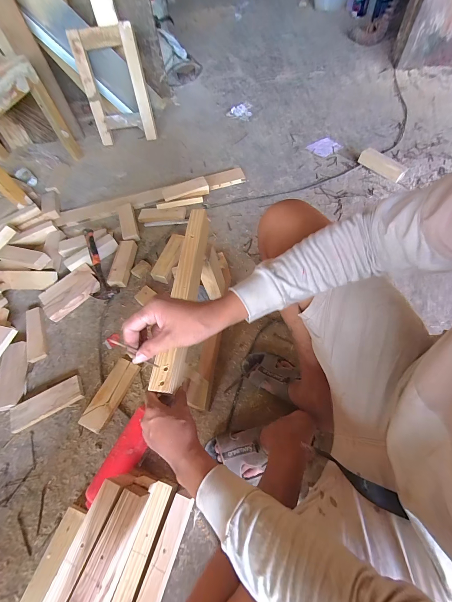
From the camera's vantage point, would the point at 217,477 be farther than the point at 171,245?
No

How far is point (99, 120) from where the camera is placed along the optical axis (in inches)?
55.01

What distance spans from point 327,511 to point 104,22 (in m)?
2.173

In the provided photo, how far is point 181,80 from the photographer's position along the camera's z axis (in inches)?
70.70

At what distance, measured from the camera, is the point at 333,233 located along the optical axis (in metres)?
0.344

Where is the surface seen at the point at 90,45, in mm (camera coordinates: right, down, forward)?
(-669, -1258, 1236)

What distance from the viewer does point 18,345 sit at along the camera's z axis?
79.3 cm

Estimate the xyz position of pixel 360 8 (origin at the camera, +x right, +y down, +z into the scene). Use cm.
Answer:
(98.1, -214.1, 183.5)

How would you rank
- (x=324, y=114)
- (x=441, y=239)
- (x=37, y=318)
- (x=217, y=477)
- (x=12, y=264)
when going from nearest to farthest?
(x=441, y=239) < (x=217, y=477) < (x=37, y=318) < (x=12, y=264) < (x=324, y=114)

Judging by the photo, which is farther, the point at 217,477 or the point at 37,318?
the point at 37,318

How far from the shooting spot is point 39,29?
122.2cm

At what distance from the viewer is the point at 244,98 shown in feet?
5.140

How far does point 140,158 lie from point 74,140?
344 millimetres

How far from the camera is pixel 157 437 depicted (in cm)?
36.9

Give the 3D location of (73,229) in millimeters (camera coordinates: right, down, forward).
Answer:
(-663, -311, 1091)

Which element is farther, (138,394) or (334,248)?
(138,394)

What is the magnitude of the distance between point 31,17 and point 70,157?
58.8 centimetres

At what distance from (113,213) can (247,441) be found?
102.4cm

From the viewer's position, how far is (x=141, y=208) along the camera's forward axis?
1114mm

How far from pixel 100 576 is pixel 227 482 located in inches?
12.55

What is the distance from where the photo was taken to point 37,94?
112.0cm

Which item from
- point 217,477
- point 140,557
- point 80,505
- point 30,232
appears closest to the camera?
point 217,477

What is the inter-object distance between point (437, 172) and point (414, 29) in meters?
0.901
